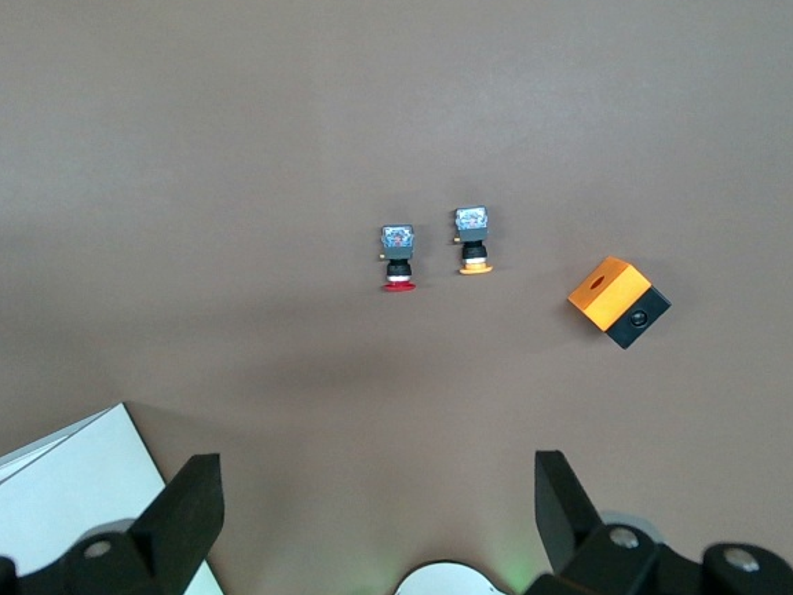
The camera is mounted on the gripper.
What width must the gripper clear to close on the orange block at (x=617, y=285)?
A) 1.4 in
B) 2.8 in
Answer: B
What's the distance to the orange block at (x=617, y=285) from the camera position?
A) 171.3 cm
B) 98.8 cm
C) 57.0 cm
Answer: C
